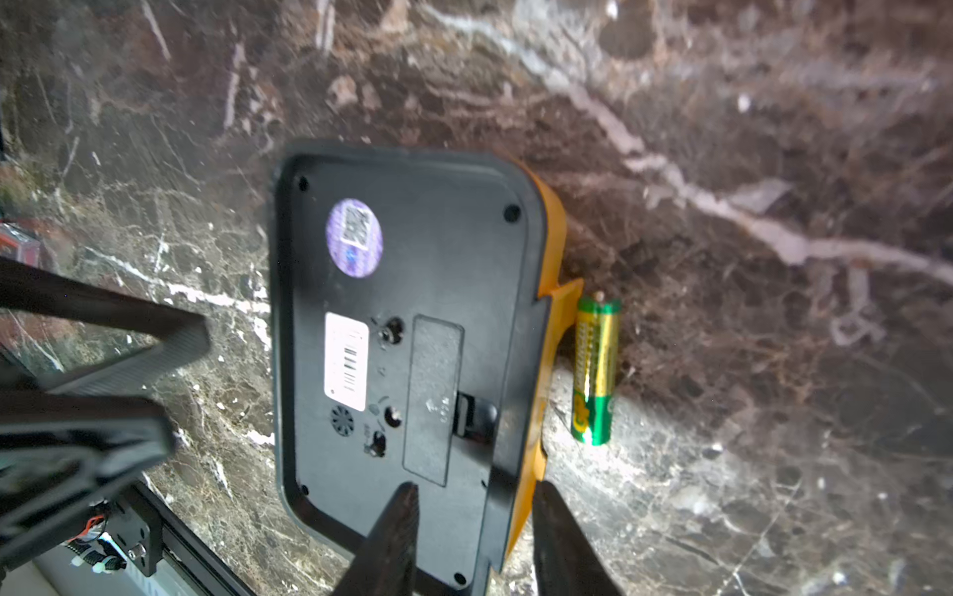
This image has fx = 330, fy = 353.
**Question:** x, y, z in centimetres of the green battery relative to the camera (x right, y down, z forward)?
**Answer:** [4.0, 0.2, 10.7]

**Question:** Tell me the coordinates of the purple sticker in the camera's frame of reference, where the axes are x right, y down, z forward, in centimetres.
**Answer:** [-3.9, -2.1, 11.0]

